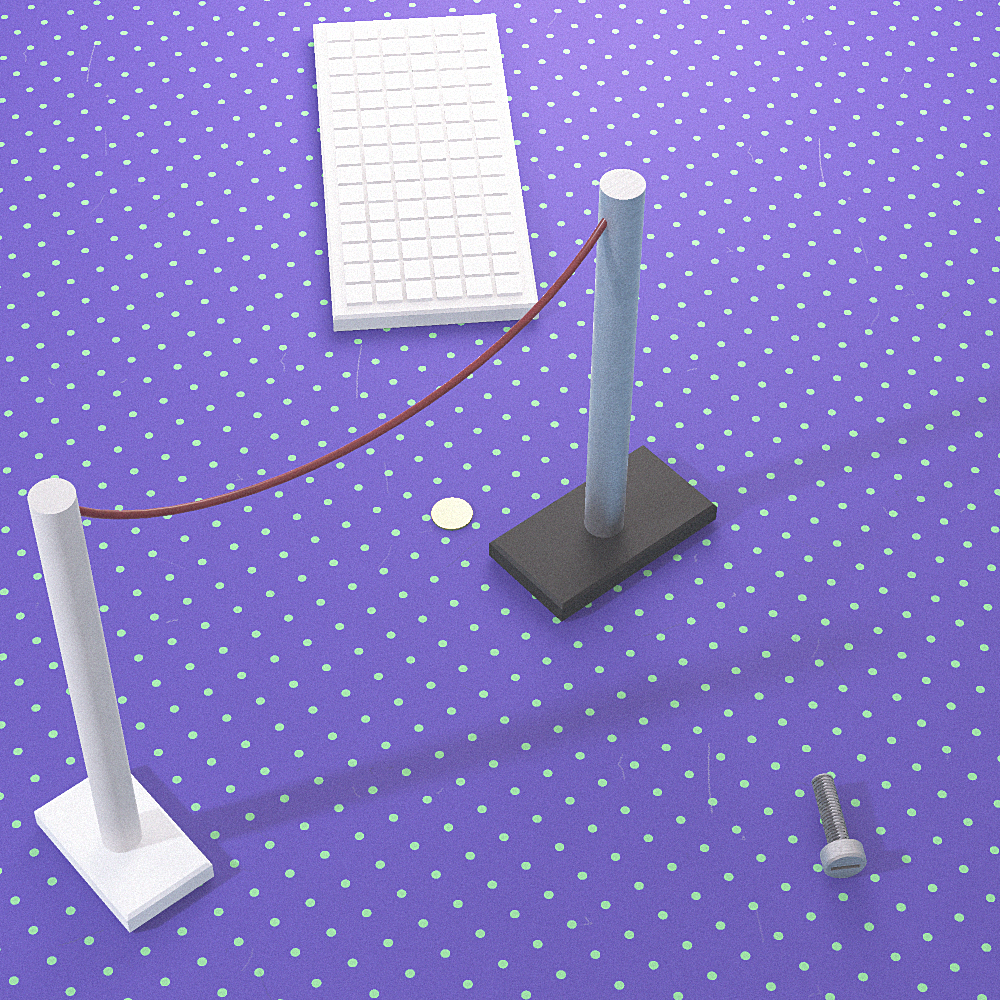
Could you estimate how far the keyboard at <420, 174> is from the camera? ~5.2 ft
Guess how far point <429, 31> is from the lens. ~5.5 ft
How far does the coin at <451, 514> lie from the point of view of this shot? ~4.6 ft
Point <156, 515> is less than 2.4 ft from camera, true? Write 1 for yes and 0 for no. 0
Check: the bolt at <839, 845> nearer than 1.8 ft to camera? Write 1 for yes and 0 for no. 0
